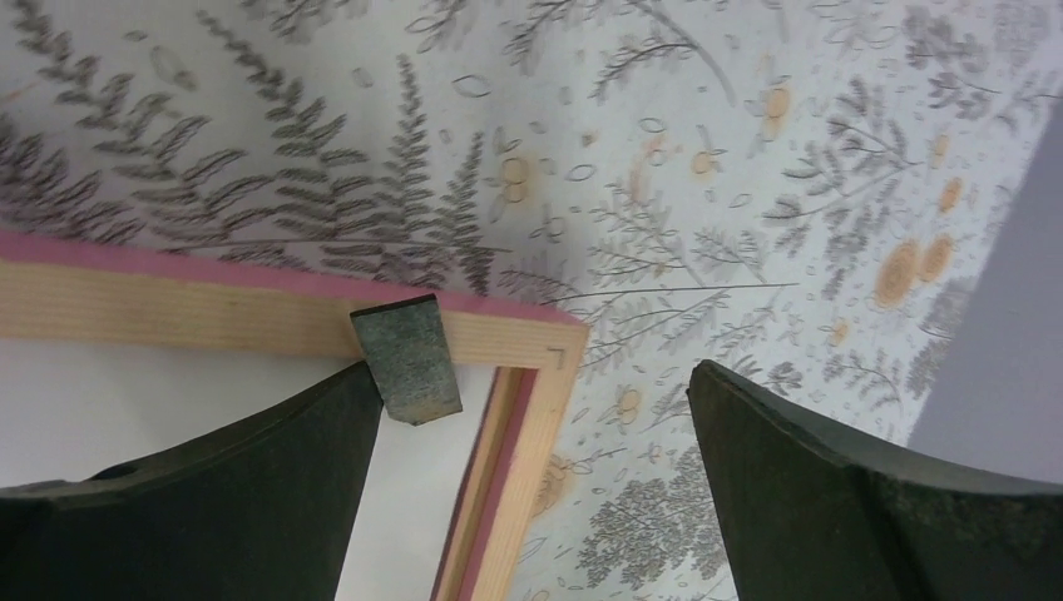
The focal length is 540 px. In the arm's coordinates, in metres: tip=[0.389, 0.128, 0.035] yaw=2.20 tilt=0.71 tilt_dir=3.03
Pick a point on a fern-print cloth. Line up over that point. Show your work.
Fern-print cloth: at (717, 172)
Where the gripper would land: (514, 357)
Error right in the picture ≈ 0.099 m
Error up in the picture ≈ 0.044 m
Picture right, in the arm's axes = (cos(yaw), sin(yaw)) = (cos(2.20), sin(2.20)) = (-0.589, 0.808)
Picture up, in the arm's axes = (-sin(yaw), cos(yaw)) = (-0.808, -0.589)
Move = error right × picture right + error up × picture up = 0.099 × (-0.589, 0.808) + 0.044 × (-0.808, -0.589) = (-0.094, 0.054) m
Target = tip + move = (0.389, 0.128) + (-0.094, 0.054) = (0.295, 0.182) m
Distance to move = √((-0.094)² + 0.054²) = 0.108 m
Lined up to begin with (within 0.02 m)? 0.108 ≥ 0.02, so no
